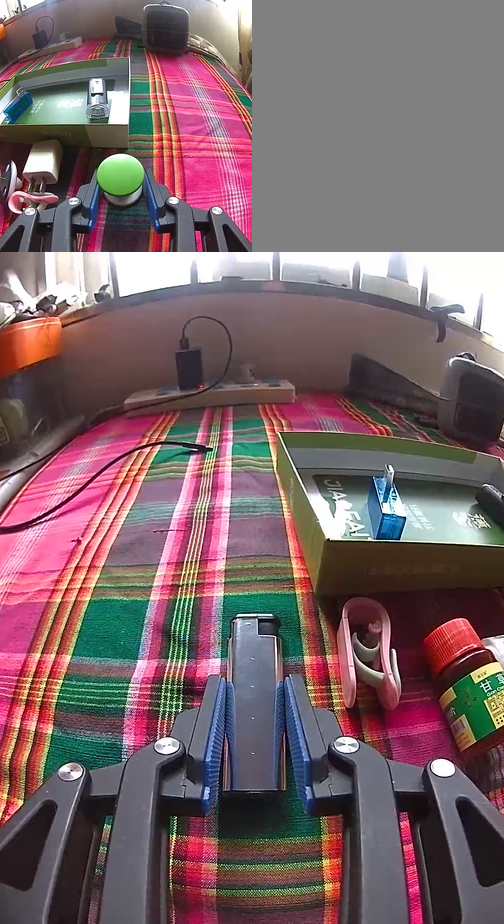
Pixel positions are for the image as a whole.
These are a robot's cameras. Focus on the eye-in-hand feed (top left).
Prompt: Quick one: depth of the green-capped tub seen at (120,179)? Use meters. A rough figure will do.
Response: 0.10m

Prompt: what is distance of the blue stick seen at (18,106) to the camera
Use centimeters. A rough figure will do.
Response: 19cm

